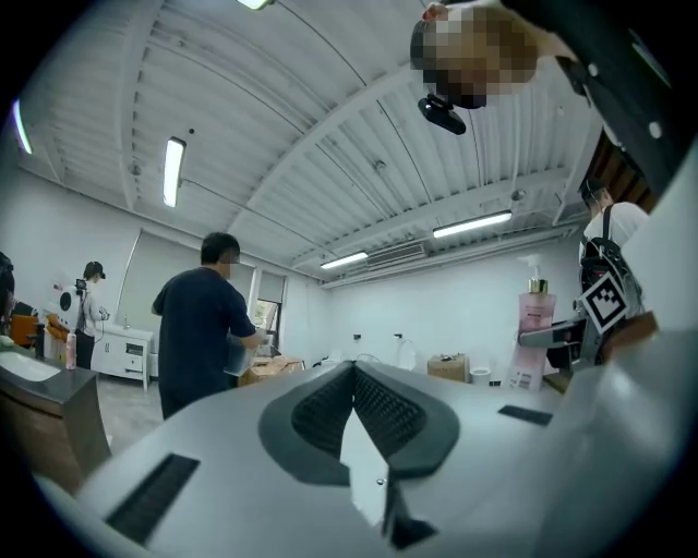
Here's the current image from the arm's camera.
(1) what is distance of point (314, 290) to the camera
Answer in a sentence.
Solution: In camera coordinates, point (314, 290) has a depth of 4815 mm.
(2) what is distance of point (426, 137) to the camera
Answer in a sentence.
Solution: In camera coordinates, point (426, 137) has a depth of 1241 mm.
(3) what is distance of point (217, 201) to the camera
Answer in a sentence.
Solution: In camera coordinates, point (217, 201) has a depth of 1963 mm.
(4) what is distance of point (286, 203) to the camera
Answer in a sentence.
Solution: In camera coordinates, point (286, 203) has a depth of 2188 mm.
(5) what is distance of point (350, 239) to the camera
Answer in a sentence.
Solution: In camera coordinates, point (350, 239) has a depth of 2927 mm.
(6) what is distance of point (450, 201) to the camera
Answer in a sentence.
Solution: In camera coordinates, point (450, 201) has a depth of 1944 mm.
